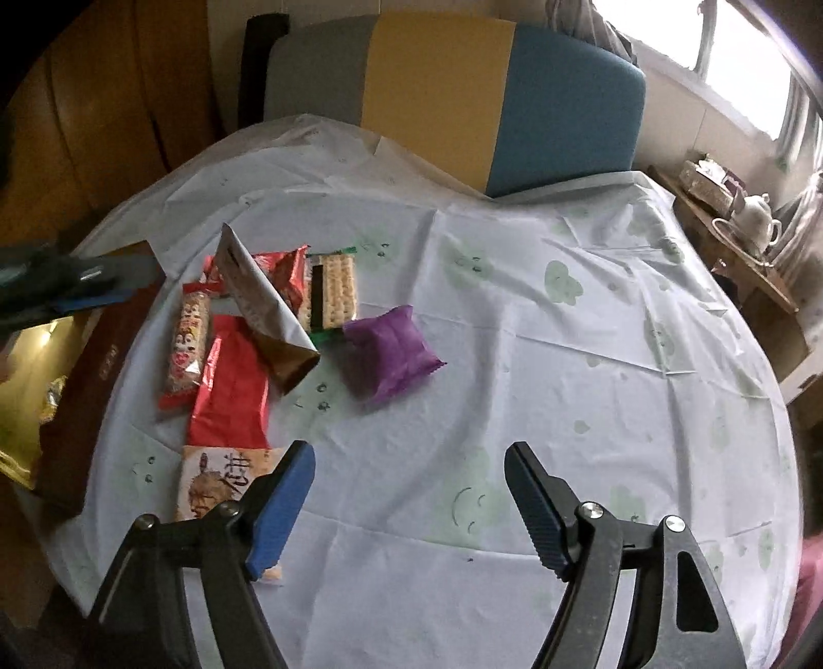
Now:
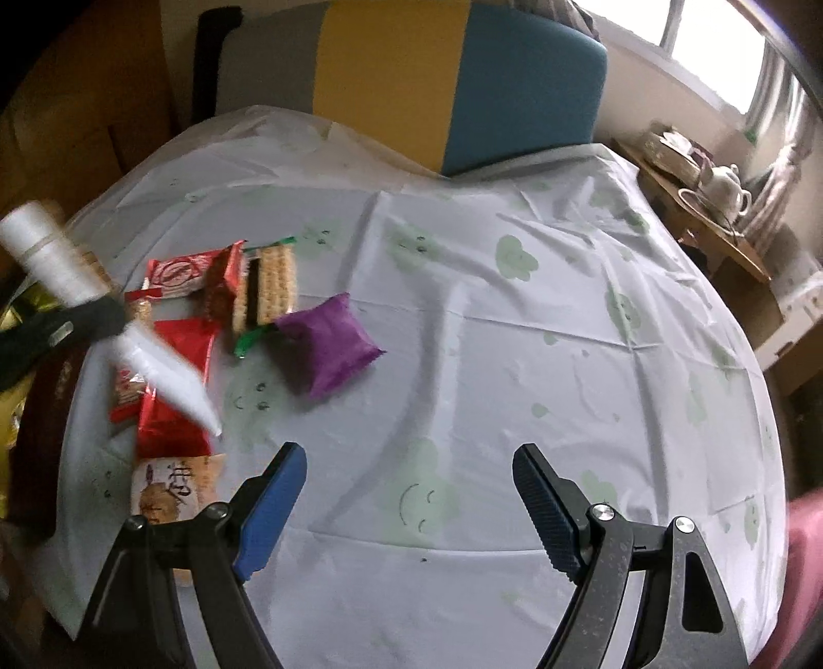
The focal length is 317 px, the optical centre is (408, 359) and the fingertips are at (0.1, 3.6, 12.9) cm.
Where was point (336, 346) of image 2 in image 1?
[401, 355]
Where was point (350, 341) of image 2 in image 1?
[414, 350]
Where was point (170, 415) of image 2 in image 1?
[226, 407]
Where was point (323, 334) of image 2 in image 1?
[390, 342]
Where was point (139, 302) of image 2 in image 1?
[197, 294]
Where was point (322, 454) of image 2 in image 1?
[379, 455]
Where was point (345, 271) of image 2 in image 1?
[406, 285]
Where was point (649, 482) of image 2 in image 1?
[675, 500]
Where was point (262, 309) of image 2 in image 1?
[326, 314]
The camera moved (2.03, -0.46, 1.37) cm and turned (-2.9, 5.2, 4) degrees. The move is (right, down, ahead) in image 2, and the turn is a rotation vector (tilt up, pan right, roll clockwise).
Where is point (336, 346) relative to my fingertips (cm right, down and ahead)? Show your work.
Match in image 1: (401, 355)
Lens distortion: small
Without the rotation = (401, 355) rotated by (2.9, -5.2, -4) degrees = (371, 340)
Parallax in x = 371 - 336 = 35 px
Pixels from centre = 371 - 408 = -37 px
Depth = (focal length * move right - pixels from centre * move ahead) / parallax = (317 * 2.03 - (-37) * 1.37) / 35 = (643.51 - (-50.69)) / 35 = 694.2 / 35 = 19.8 cm
Right of the camera = (x - centre x) * depth / focal length = (336 - 408) * 19.8 / 317 = -4.5 cm
Down from the camera = (y - centre y) * depth / focal length = (346 - 359) * 19.8 / 317 = -0.8 cm
From the fingertips = (right, down, depth) - fingertips = (-4.5, -0.8, 19.8) - (0.1, 3.6, 12.9) = (-4.6, -4.4, 6.9) cm
Between the fingers? no
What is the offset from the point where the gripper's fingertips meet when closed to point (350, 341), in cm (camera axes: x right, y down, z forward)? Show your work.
Match in image 1: (414, 350)
Lens distortion: small
Without the rotation = (414, 350) rotated by (2.9, -5.2, -4) degrees = (384, 334)
Parallax in x = 384 - 350 = 34 px
Pixels from centre = 384 - 408 = -24 px
Depth = (focal length * move right - pixels from centre * move ahead) / parallax = (317 * 2.03 - (-24) * 1.37) / 34 = (643.51 - (-32.88)) / 34 = 676.39 / 34 = 19.9 cm
Right of the camera = (x - centre x) * depth / focal length = (350 - 408) * 19.9 / 317 = -3.6 cm
Down from the camera = (y - centre y) * depth / focal length = (341 - 359) * 19.9 / 317 = -1.1 cm
From the fingertips = (right, down, depth) - fingertips = (-3.6, -1.1, 19.9) - (0.1, 3.6, 12.9) = (-3.7, -4.7, 7.0) cm
Between the fingers? no
